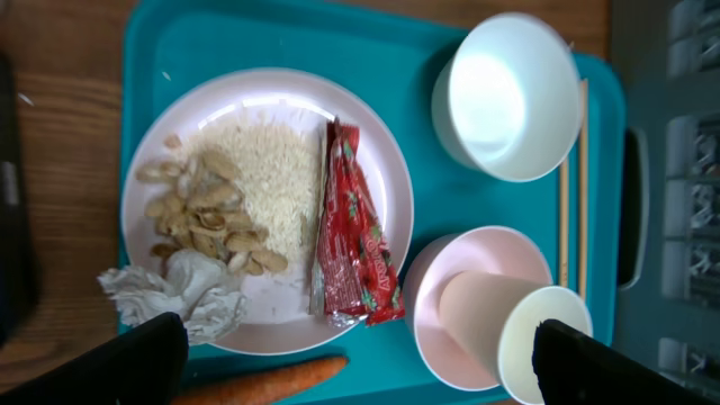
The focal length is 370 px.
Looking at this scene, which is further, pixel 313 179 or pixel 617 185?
pixel 617 185

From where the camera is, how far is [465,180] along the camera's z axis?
306mm

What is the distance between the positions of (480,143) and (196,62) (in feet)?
0.731

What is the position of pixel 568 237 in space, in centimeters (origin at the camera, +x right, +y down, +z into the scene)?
(19.6, 3.3, 34.4)

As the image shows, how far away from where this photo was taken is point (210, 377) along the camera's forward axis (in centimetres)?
24.7

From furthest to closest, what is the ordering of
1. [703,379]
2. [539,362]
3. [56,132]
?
[703,379]
[56,132]
[539,362]

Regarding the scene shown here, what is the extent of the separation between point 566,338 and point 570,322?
0.594ft

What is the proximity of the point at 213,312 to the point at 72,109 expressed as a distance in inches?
5.94

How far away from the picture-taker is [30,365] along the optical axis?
21.7cm

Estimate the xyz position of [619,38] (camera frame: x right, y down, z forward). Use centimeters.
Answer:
(24.7, -15.8, 34.6)

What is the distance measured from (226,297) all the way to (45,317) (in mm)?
116

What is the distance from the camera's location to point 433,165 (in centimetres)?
29.6

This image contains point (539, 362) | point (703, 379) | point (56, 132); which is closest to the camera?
point (539, 362)

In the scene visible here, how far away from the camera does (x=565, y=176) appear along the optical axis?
0.336 metres

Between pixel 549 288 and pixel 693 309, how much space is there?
0.577ft

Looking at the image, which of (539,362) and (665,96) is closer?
(539,362)

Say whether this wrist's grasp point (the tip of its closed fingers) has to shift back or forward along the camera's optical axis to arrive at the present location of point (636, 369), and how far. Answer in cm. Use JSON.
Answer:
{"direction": "back", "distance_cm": 2.9}

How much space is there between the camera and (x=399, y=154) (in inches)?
10.23

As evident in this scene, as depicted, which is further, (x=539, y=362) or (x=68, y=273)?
(x=68, y=273)

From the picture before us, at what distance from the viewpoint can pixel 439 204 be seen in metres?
0.299

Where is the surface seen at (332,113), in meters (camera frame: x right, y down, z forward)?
(-0.020, -0.064, 0.257)

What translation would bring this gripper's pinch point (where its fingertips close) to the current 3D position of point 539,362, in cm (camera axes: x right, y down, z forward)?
(4.7, 0.7, -0.2)

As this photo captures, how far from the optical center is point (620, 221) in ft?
1.141

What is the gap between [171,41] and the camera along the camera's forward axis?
0.232 metres

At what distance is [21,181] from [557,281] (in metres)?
0.411

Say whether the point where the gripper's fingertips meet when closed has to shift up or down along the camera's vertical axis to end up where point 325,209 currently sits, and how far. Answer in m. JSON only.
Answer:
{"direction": "up", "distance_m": 0.030}

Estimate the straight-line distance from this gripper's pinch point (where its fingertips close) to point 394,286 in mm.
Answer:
150
